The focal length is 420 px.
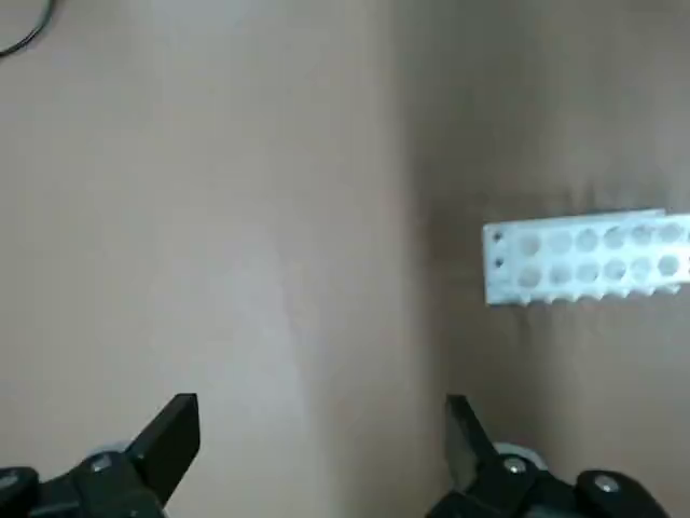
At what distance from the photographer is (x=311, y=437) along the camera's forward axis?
0.57 metres

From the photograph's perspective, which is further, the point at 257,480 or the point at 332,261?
the point at 257,480

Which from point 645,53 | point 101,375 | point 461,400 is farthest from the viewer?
point 101,375

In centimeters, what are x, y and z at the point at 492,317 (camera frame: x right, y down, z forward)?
(18.8, 6.9, 54.2)

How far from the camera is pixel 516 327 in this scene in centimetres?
54.3

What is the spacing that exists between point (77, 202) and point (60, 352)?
0.670ft

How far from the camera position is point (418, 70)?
49.7 cm

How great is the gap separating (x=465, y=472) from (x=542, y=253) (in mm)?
369

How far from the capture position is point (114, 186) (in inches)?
20.63

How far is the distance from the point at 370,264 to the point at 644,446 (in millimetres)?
450

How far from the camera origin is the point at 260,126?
1.673 feet

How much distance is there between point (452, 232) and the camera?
526 millimetres

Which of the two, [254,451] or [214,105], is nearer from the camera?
[214,105]

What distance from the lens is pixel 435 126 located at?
0.51 metres

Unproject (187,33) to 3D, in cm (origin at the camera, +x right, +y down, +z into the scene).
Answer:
(-19.1, -27.6, 49.5)

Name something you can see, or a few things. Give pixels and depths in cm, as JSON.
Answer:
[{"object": "rack", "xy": [588, 256], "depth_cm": 43.3}]

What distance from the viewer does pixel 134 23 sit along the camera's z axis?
494 mm

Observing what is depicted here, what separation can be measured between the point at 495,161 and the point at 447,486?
442 millimetres
